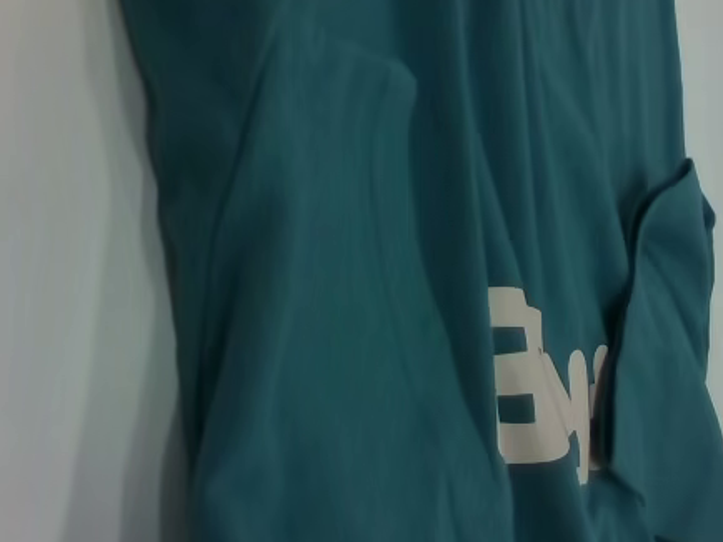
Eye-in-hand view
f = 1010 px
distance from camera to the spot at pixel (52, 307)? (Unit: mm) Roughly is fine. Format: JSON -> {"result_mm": 167}
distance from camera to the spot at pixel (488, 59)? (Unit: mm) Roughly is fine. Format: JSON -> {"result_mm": 332}
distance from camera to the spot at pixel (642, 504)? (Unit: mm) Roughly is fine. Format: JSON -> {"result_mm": 393}
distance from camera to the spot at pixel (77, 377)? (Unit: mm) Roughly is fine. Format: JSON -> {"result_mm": 169}
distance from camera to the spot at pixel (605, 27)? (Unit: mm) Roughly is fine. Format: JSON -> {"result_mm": 477}
